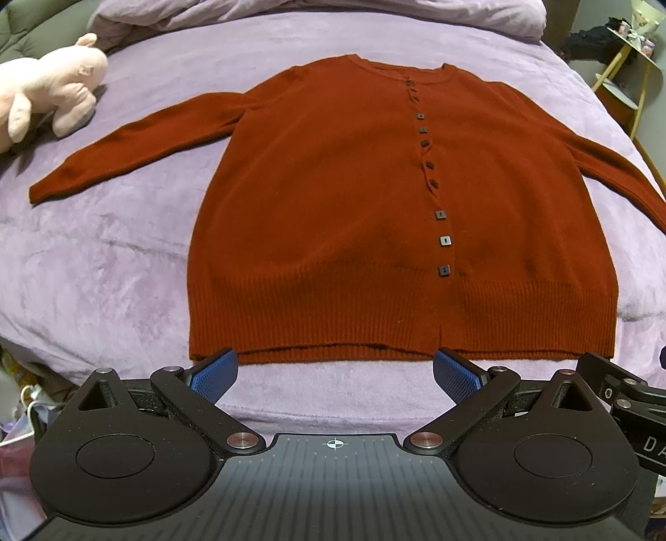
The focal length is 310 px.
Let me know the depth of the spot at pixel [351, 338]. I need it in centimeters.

Approx. 24.3 cm

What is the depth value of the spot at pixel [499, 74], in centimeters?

Approx. 47.6 cm

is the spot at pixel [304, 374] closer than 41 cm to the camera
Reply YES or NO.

YES

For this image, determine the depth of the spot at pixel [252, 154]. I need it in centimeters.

Approx. 32.2 cm

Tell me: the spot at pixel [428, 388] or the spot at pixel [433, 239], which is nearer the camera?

The spot at pixel [428, 388]

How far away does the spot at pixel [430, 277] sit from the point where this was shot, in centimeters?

Approx. 25.4 cm

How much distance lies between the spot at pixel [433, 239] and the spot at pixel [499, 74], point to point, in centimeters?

Approx. 50.8 cm

